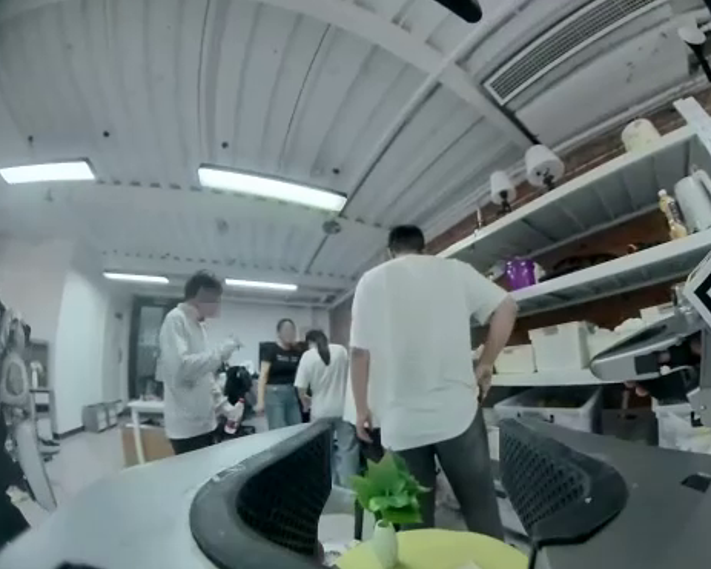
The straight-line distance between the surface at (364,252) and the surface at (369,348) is 10.2 ft.
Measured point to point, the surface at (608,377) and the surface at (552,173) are 4.3 ft apart.
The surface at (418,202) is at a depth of 8.5 ft.
